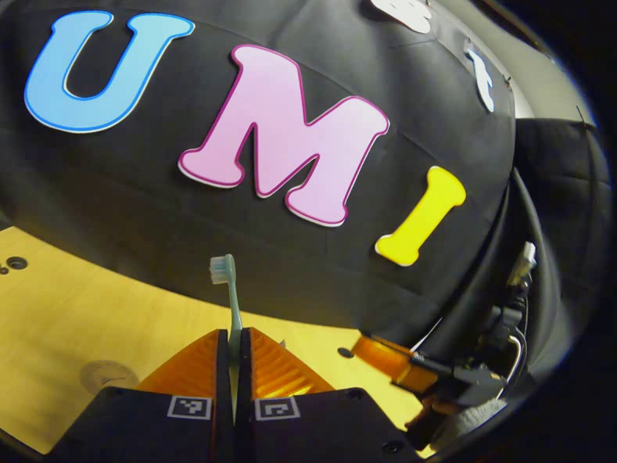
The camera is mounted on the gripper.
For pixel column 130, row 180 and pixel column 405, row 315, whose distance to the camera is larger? pixel column 405, row 315
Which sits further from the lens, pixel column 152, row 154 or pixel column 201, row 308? pixel column 201, row 308
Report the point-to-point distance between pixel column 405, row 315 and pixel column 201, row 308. 651 millimetres
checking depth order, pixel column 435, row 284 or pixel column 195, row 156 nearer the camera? pixel column 195, row 156
